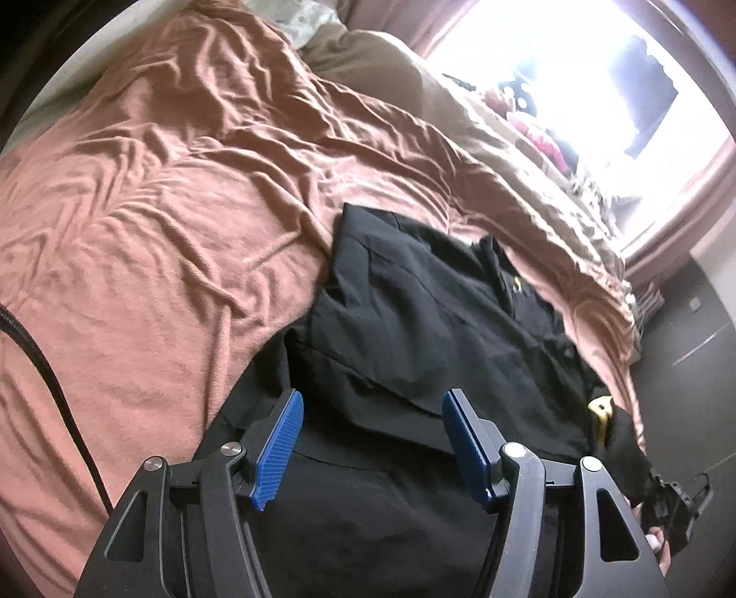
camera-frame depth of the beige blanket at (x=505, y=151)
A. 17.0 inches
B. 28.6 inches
B
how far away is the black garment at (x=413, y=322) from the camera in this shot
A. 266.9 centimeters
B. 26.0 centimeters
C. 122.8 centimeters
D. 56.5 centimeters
B
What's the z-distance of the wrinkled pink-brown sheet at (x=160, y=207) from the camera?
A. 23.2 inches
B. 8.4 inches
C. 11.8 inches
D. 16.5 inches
B
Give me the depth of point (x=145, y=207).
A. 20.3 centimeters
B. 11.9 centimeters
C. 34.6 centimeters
A
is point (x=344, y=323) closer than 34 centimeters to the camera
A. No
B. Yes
B
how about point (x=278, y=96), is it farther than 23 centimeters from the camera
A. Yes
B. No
A
